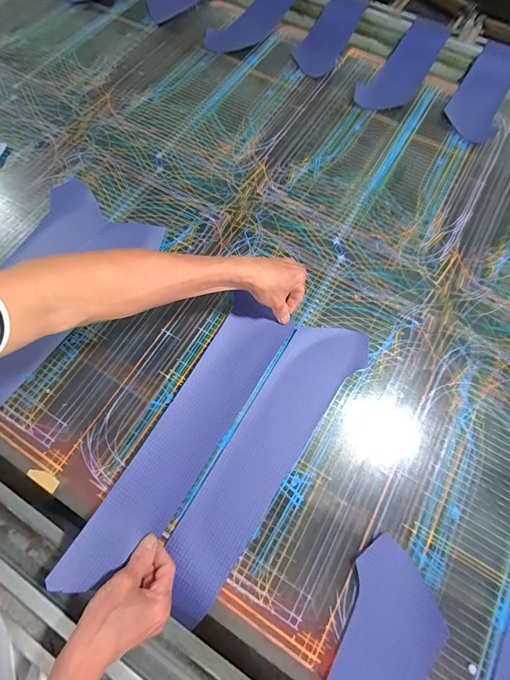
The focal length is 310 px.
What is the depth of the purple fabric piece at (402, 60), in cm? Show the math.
Opposite edges: (444, 25), (367, 110)
Real size ≈ 25.3 cm
Apparent size = sqrt((444 - 367)^2 + (110 - 25)^2) = 115 px
Distance = focal length * real size / apparent size = 310 * 25.3 / 115 = 68.2 cm
